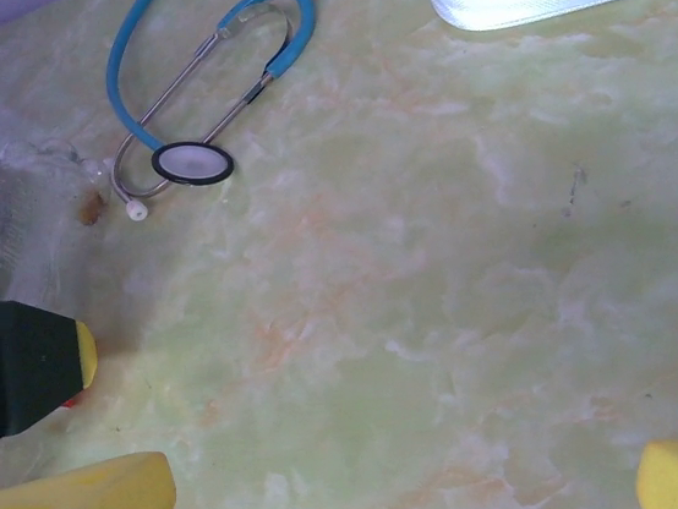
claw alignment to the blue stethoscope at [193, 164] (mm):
left by 123, up by 18
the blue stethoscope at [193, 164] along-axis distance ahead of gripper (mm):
220
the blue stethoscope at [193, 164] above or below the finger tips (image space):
above
